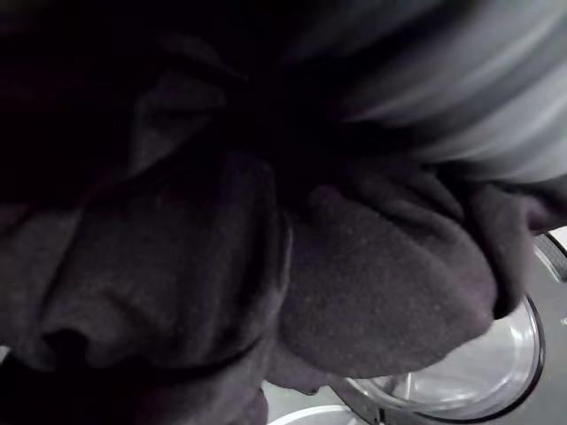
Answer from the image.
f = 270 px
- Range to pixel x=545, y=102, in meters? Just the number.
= 0.044
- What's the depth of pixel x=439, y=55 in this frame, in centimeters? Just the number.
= 4.3
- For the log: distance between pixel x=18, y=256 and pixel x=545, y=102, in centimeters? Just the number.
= 9.9
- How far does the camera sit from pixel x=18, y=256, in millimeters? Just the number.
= 52
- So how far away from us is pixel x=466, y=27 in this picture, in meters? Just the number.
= 0.038
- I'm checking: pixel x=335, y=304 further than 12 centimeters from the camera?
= No.
